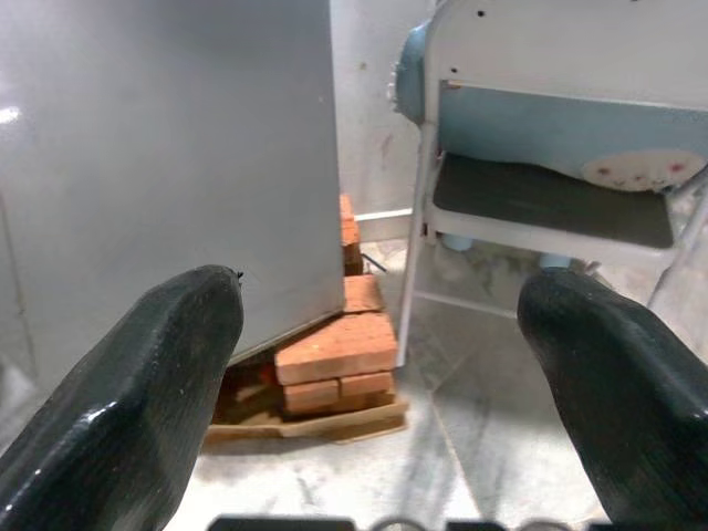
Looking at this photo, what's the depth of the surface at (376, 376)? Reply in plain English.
Estimated at 858 mm.
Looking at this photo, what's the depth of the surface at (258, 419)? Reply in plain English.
Estimated at 880 mm.
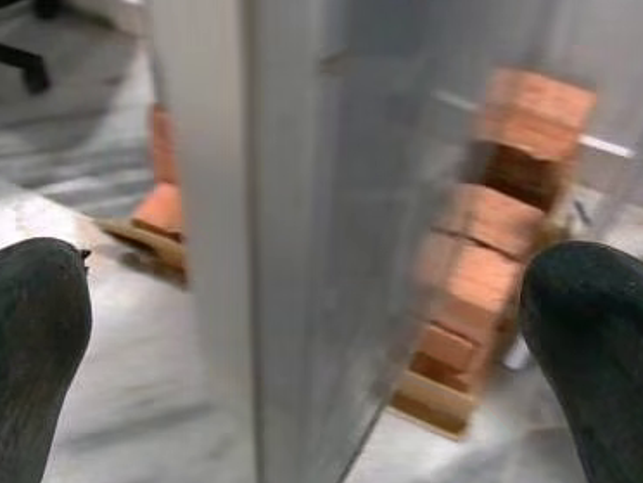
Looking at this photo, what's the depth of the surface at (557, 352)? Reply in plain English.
Estimated at 94 mm.
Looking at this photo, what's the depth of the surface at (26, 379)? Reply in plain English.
Estimated at 76 mm.
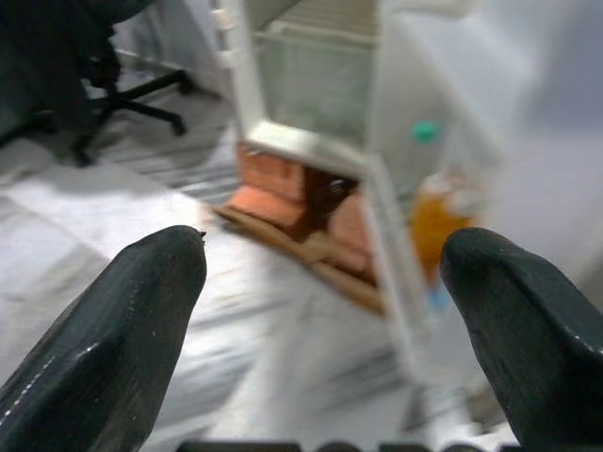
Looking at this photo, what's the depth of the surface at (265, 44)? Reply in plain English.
Estimated at 808 mm.
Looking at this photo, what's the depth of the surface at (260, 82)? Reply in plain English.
Estimated at 887 mm.
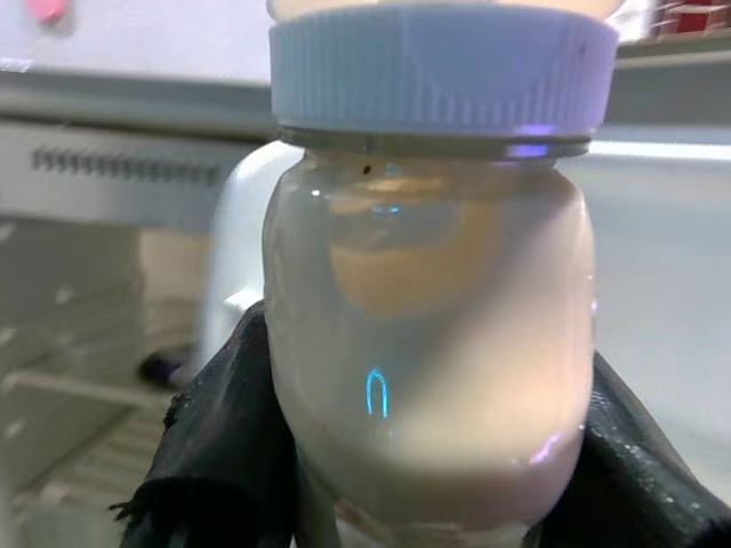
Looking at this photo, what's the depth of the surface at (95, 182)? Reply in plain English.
Estimated at 460 mm.
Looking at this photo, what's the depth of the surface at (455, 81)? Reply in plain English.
Estimated at 61 mm.
